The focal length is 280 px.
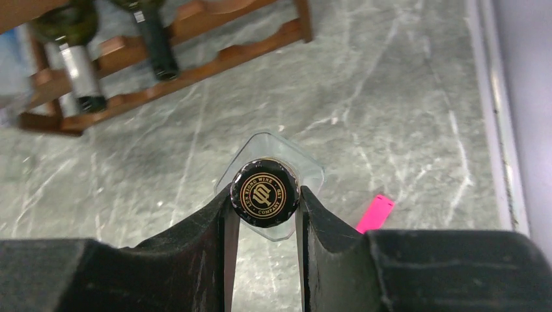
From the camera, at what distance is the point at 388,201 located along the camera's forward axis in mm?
382

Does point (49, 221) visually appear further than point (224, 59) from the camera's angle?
Yes

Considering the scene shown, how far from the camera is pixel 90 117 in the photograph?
449 millimetres

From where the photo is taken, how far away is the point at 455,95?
14.95 inches

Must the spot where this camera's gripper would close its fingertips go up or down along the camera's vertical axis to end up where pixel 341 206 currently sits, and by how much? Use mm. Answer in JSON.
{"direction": "down", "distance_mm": 54}

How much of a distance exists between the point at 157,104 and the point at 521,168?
541mm

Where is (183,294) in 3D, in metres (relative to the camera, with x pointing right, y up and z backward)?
(-0.023, -0.033, -0.066)

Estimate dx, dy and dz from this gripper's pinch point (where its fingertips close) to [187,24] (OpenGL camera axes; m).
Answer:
(-0.092, 0.156, -0.146)

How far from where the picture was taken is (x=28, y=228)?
489 mm

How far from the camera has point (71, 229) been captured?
0.474 metres

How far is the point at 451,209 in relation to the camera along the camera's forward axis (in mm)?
375

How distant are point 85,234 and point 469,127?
61.3 centimetres

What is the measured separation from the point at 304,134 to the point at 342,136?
0.054 metres

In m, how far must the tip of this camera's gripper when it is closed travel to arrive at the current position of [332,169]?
0.266

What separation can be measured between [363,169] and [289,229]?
13.7 centimetres

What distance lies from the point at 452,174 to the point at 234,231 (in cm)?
35.2

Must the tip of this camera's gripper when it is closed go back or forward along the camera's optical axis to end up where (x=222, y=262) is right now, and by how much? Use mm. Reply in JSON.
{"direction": "back", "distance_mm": 45}

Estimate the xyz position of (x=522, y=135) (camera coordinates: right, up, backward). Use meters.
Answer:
(0.328, 0.026, -0.380)

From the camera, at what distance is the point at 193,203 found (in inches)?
17.23

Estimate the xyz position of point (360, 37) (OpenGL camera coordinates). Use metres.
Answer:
(0.114, 0.169, -0.404)

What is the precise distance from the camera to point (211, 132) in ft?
1.435

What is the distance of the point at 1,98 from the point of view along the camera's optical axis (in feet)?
0.955

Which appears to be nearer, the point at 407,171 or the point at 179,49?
the point at 407,171

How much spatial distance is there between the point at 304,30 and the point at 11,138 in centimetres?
54.9
